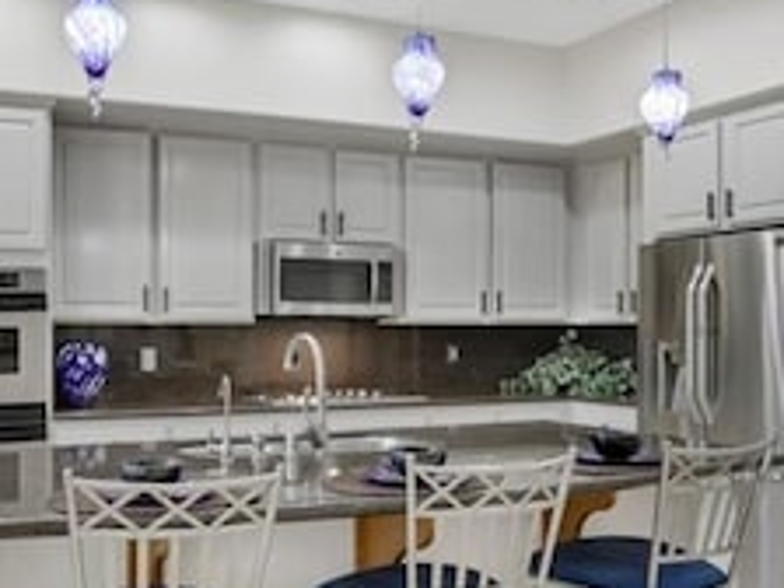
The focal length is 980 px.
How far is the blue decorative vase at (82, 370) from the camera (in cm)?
485.2
